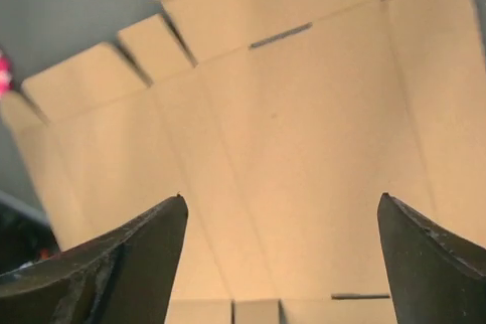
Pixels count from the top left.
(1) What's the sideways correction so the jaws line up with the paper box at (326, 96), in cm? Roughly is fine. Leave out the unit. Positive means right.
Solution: 3
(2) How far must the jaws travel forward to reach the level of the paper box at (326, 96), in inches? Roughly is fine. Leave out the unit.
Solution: 7
